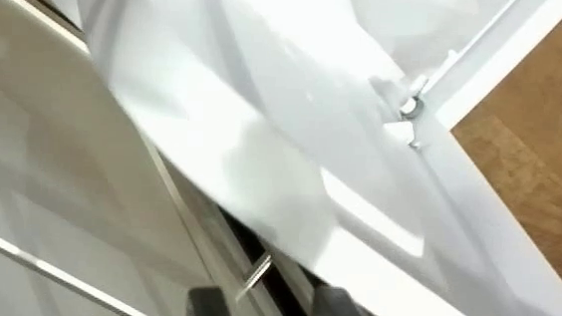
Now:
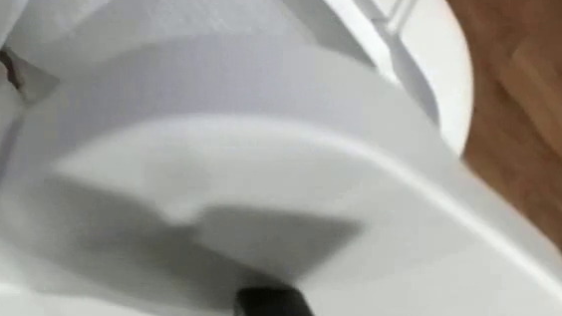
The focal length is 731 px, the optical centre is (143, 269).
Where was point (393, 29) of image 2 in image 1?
out of view
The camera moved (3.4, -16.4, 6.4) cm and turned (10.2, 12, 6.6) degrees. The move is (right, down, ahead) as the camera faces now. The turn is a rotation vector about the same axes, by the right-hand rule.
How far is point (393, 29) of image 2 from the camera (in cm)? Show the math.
Same point in image 1: out of view, so can't triangulate
Depth by eye ~ 36.5 cm
